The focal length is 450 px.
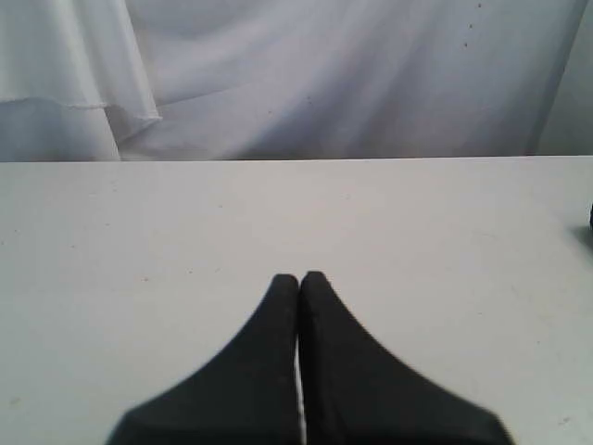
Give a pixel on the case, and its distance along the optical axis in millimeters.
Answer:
(589, 218), 531 millimeters

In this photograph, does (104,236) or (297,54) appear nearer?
(104,236)

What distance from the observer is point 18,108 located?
2.553 ft

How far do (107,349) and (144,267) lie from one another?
10.9 cm

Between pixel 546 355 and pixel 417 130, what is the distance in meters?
0.581

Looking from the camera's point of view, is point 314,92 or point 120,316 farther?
point 314,92

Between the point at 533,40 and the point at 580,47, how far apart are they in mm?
78

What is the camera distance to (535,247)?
48.3 centimetres

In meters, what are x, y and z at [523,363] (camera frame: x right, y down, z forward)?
(0.175, 0.123, 0.351)

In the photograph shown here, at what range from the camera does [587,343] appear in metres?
0.368

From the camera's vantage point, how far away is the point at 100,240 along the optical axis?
1.686 feet

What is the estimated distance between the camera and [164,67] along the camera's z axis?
2.626 ft

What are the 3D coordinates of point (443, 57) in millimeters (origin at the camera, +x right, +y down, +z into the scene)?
(264, -256, 818)

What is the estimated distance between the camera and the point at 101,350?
0.371 m

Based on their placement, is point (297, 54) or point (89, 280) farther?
point (297, 54)

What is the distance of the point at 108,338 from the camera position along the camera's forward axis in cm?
38.3

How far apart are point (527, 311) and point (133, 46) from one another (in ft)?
2.206

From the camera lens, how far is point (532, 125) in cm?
87.8
